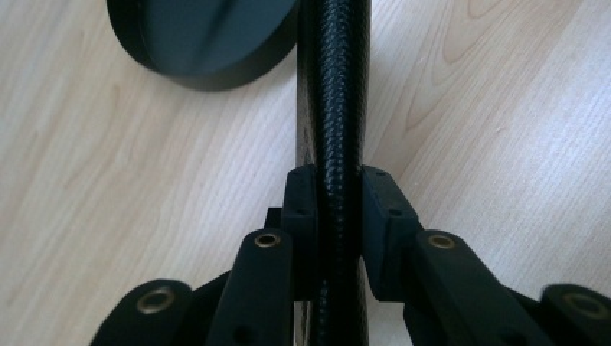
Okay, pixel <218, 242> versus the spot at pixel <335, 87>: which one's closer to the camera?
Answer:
spot at pixel <335, 87>
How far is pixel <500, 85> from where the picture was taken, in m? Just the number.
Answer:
0.179
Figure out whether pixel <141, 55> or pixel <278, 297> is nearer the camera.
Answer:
pixel <278, 297>
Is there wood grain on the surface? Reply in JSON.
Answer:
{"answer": "yes"}
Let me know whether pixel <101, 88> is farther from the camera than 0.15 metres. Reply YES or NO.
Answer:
YES.
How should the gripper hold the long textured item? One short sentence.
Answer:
Close the jaws evenly on both sides and grip it gently but firmly.
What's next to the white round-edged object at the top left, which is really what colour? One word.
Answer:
Black
